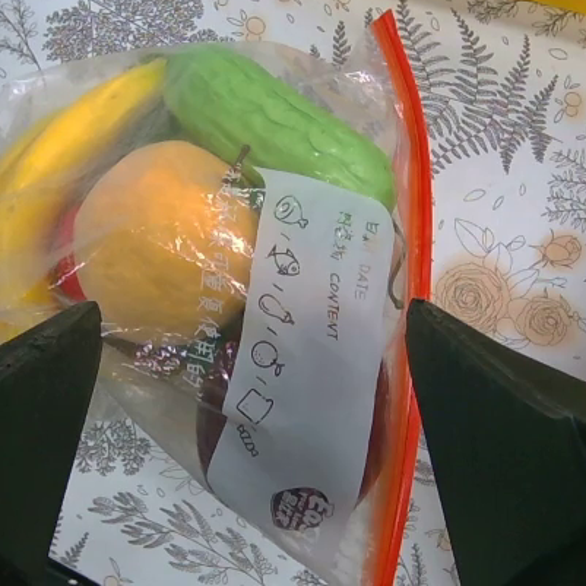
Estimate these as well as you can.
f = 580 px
- Does the white label near (253, 367) measure less than 0.97 in from side to side?
- No
- Compute the real length of the white label near (253, 367). No need to be exact.
- About 5 in
